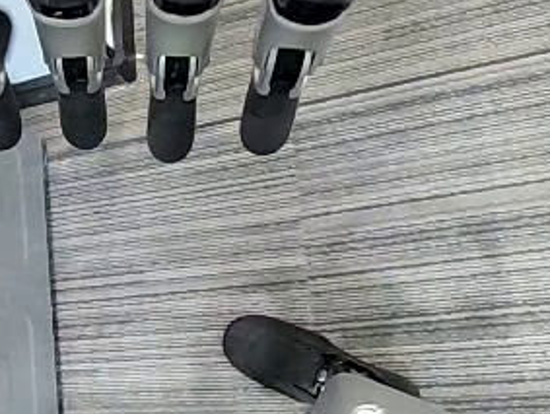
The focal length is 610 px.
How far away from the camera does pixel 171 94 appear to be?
18.0 cm

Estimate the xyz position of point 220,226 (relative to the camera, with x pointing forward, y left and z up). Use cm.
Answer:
(64.1, 5.5, -1.9)

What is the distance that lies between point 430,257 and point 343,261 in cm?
7.5

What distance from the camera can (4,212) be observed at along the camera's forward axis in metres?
0.55

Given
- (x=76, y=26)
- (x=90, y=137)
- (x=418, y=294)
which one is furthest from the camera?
(x=418, y=294)

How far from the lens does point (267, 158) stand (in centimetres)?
64.9

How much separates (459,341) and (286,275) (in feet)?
0.53

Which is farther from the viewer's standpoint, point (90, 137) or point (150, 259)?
point (150, 259)

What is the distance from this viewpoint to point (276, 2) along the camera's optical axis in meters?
0.14

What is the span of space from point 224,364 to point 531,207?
0.30 m

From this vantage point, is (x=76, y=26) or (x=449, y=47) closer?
(x=76, y=26)

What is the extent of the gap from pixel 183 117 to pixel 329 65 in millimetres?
489

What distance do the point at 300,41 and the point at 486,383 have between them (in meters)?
0.50

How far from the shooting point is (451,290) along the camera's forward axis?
601 millimetres

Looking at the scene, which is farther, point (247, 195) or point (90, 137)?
point (247, 195)

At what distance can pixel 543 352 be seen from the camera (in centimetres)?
58.3

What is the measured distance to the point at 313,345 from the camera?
57.9 cm

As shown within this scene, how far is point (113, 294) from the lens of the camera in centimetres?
64.3

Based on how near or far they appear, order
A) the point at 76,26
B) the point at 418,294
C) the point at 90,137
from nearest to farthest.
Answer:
the point at 76,26 → the point at 90,137 → the point at 418,294

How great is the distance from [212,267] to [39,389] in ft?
0.71

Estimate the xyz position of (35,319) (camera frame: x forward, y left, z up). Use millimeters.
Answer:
(575, 236, -111)

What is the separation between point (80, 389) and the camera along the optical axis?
62.5 cm

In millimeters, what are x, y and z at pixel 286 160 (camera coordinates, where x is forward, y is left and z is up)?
(646, -9, 46)
